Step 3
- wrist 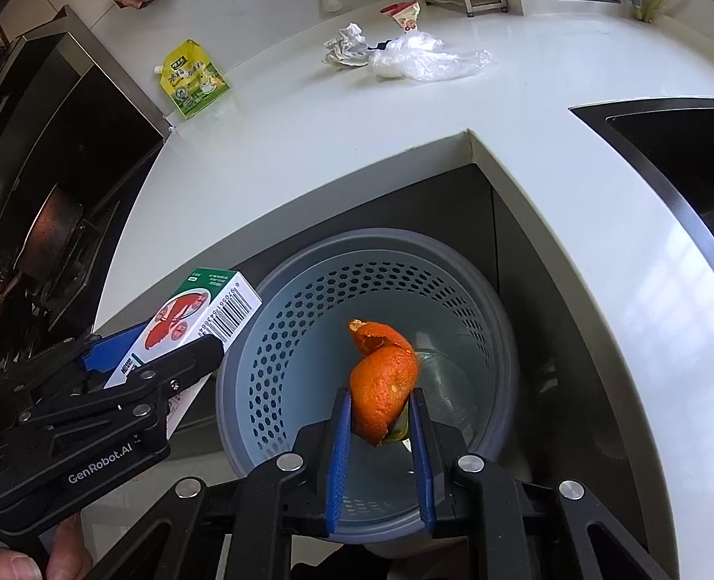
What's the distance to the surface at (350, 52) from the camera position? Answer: 36.7 cm.
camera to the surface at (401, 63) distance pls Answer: 29.1 cm.
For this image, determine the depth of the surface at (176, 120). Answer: 64.8 cm.
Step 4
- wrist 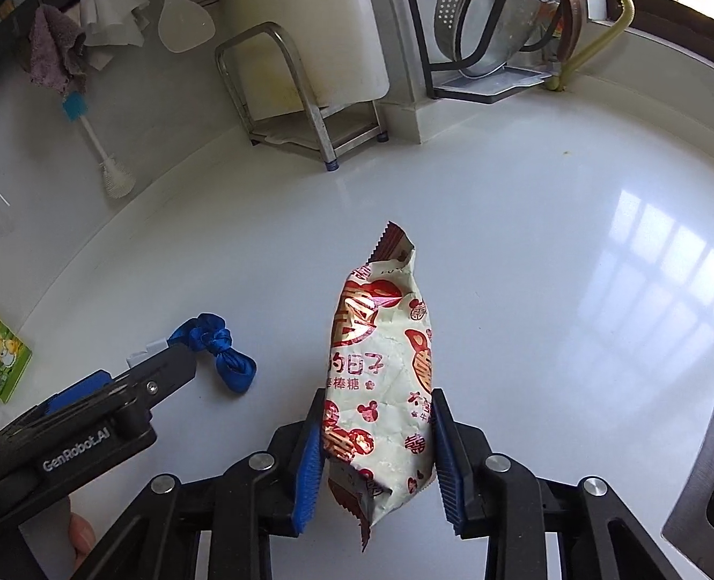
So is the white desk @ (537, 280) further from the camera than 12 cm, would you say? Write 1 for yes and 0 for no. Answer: 1
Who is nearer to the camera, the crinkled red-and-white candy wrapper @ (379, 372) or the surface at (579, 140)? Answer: The crinkled red-and-white candy wrapper @ (379, 372).
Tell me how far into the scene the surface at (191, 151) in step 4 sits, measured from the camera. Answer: 40.9 cm.
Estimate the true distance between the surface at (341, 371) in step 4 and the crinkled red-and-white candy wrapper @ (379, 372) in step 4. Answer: 1.2 cm.
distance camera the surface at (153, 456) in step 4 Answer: 16.3 cm.
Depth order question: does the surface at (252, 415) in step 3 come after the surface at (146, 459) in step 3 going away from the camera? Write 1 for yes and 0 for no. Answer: 1
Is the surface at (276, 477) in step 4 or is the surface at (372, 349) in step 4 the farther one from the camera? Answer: The surface at (372, 349) in step 4.
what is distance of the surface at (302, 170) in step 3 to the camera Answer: 28.0 cm.
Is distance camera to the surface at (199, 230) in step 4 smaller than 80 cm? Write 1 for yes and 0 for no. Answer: 1
